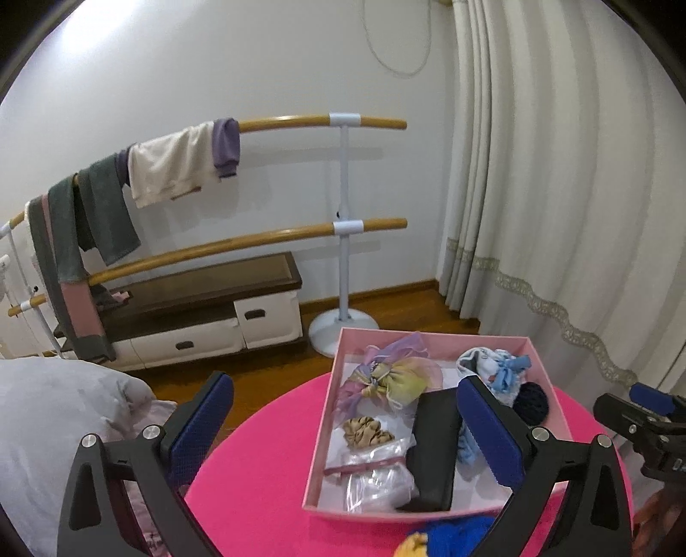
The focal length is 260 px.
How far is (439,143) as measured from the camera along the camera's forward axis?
3.849 feet

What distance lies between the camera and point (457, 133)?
113.4cm

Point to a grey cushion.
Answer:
[52, 420]

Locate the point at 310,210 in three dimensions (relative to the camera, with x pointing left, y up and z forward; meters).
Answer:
(0.134, 0.398, 1.221)

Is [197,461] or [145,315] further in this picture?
[145,315]

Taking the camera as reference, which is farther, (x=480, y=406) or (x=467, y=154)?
(x=467, y=154)

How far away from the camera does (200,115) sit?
2.671 feet

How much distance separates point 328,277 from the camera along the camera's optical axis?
1.403 m

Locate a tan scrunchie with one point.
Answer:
(368, 431)

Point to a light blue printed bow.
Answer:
[493,369]

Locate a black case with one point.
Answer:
[433, 450]

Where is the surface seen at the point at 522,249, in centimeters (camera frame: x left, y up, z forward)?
(-83.2, 20.9, 102.0)

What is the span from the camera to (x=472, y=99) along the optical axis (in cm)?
98.2

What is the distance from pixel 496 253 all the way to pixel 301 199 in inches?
38.45

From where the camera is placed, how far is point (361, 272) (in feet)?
4.922

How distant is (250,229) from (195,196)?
0.308 metres

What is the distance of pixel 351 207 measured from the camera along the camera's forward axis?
49.93 inches

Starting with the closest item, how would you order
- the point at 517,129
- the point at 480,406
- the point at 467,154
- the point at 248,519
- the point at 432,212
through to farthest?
the point at 480,406
the point at 248,519
the point at 517,129
the point at 467,154
the point at 432,212

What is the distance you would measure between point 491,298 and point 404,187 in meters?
0.720

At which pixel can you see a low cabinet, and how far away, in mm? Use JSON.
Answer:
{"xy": [193, 309], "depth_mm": 1040}

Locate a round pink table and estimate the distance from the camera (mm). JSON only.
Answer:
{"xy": [257, 480], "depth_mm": 251}

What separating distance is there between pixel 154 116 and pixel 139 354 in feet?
3.366

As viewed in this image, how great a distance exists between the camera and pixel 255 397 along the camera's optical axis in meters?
1.120
